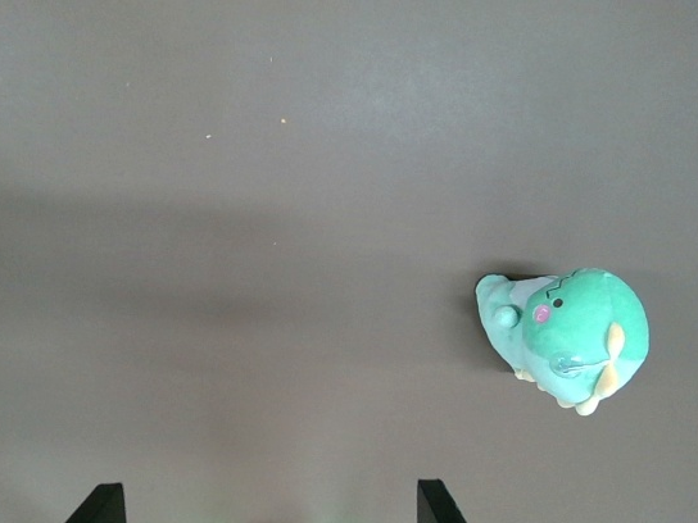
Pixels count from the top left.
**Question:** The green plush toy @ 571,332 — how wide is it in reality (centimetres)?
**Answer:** Somewhere near 15.6cm.

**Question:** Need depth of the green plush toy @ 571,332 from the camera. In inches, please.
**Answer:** It's roughly 16.8in from the lens.

